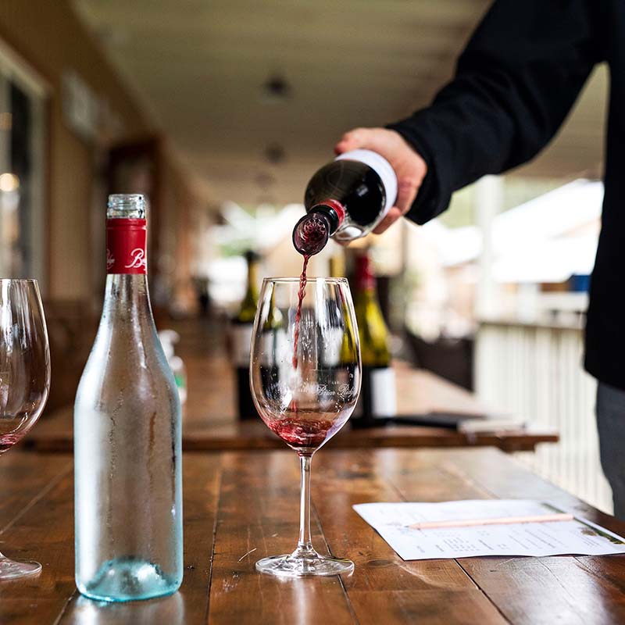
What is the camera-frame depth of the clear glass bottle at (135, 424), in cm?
60.1
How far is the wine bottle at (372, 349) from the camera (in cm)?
166.2
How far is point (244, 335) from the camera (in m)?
1.880
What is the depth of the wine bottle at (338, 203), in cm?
93.1
